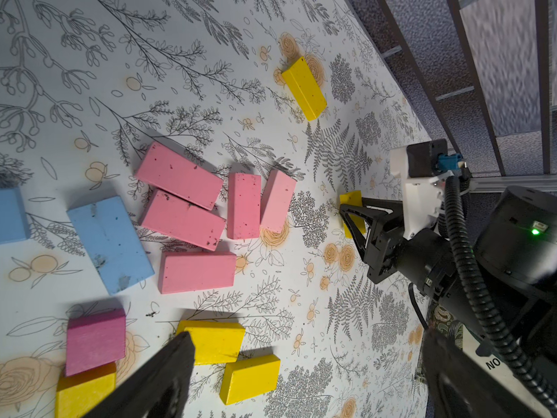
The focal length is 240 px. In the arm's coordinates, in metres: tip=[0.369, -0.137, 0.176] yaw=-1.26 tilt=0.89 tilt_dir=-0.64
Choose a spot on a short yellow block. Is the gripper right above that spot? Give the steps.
Short yellow block: at (85, 395)
Where the gripper would land: (186, 273)
Offset right in the image ~ -0.062 m
Offset up in the image ~ -0.064 m
Image right, in the arm's axes = (cos(yaw), sin(yaw)) = (cos(-1.26), sin(-1.26)) = (0.306, -0.952)
Image up, in the arm's axes = (-sin(yaw), cos(yaw)) = (0.952, 0.306)
Move = offset right * image right + offset up * image up = -0.062 * (0.306, -0.952) + (-0.064) * (0.952, 0.306) = (-0.080, 0.039) m
New position = tip + move = (0.369, -0.137) + (-0.080, 0.039) = (0.289, -0.098) m
Length of the move = sqrt((-0.080)**2 + 0.039**2) = 0.089 m
Lined up (within 0.02 m)? 0.089 >= 0.02, so no
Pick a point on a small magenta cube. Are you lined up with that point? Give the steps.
Small magenta cube: at (95, 340)
Where the gripper would land: (186, 273)
Offset right in the image ~ -0.056 m
Offset up in the image ~ -0.033 m
Image right, in the arm's axes = (cos(yaw), sin(yaw)) = (cos(-1.26), sin(-1.26)) = (0.306, -0.952)
Image up, in the arm's axes = (-sin(yaw), cos(yaw)) = (0.952, 0.306)
Move = offset right * image right + offset up * image up = -0.056 * (0.306, -0.952) + (-0.033) * (0.952, 0.306) = (-0.049, 0.043) m
New position = tip + move = (0.369, -0.137) + (-0.049, 0.043) = (0.320, -0.094) m
Length of the move = sqrt((-0.049)**2 + 0.043**2) = 0.065 m
Lined up (within 0.02 m)? 0.065 >= 0.02, so no
